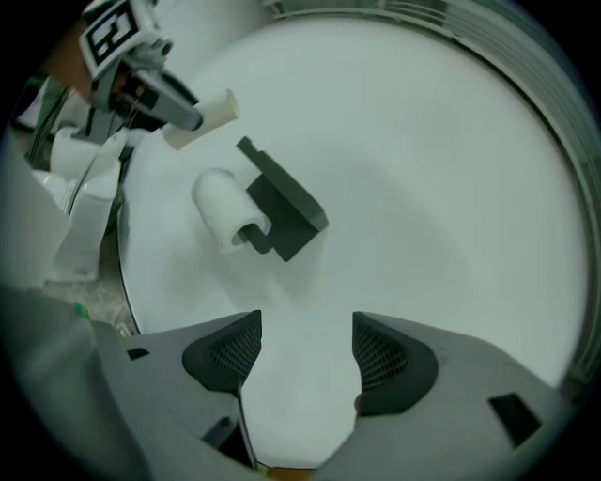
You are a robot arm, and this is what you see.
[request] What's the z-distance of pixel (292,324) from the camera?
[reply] 0.239m.
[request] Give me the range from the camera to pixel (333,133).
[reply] 0.240m.
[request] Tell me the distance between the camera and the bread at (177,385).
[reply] No bread in this image.
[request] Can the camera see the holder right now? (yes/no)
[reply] Yes.
